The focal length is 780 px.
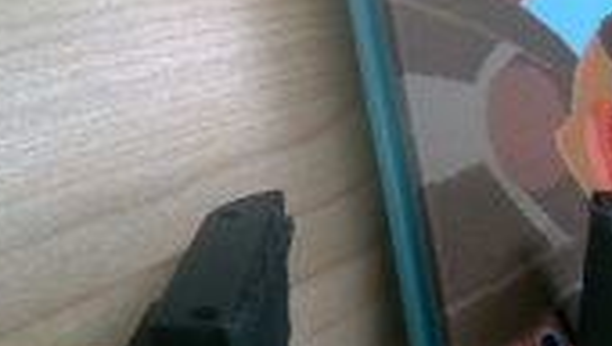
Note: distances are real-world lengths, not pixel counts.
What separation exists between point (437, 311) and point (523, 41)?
0.045 m

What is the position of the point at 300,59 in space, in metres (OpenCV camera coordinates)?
(-0.001, -0.017, 0.119)

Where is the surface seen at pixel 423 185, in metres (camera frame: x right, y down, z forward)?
(0.014, 0.002, 0.094)

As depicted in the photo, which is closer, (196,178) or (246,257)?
(246,257)

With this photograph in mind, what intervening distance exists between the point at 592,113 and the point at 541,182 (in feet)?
0.078

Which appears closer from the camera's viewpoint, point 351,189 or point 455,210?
point 455,210

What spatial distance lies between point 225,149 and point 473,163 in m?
0.037

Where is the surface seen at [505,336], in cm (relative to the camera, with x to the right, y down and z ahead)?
(2.3, 1.9, 8.8)

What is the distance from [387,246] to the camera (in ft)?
0.389

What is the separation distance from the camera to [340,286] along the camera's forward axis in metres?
0.114

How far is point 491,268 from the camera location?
0.293ft

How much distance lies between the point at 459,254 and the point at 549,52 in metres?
0.042

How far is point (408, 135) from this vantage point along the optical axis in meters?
0.099

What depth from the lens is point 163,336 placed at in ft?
0.229

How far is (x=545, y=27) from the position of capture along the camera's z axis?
11.5 cm

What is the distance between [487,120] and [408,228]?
0.016 metres

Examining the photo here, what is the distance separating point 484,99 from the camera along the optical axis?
99 millimetres

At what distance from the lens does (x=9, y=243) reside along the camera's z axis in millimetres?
96

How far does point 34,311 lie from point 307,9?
0.195 ft

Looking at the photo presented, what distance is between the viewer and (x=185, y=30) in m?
0.112

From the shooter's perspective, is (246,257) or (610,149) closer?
(246,257)
